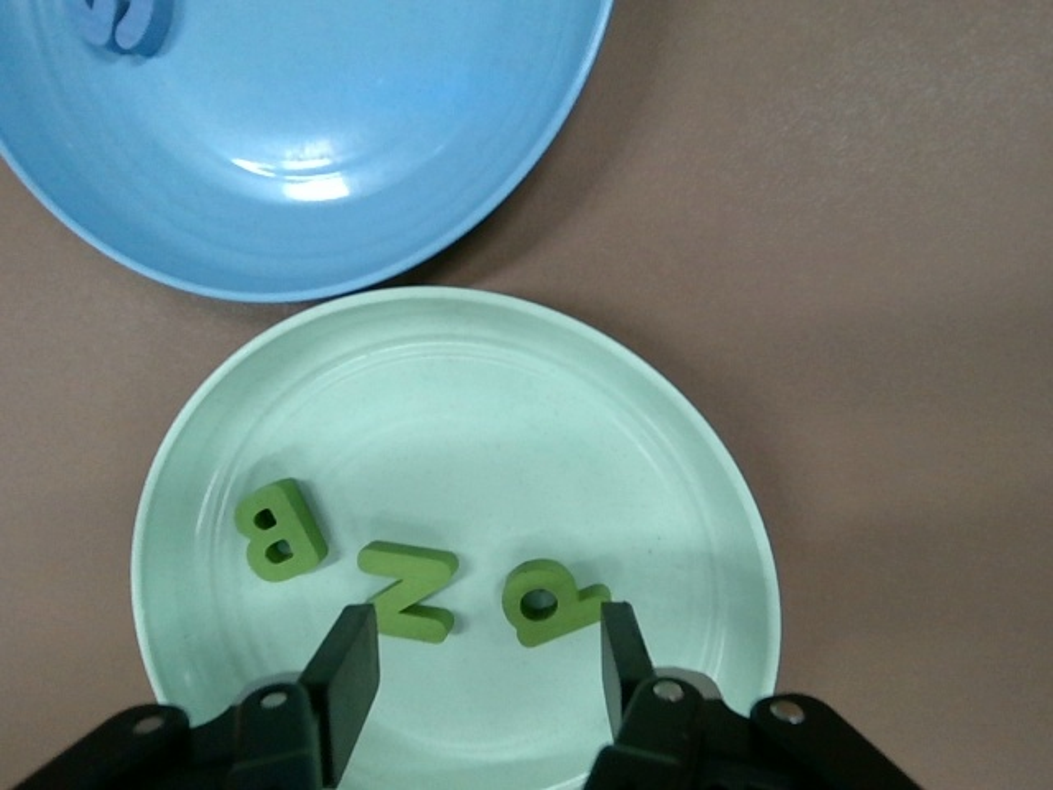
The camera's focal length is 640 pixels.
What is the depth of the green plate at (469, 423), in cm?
19.4
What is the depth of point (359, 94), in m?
0.194
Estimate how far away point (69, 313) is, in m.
0.224
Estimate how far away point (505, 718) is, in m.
0.217
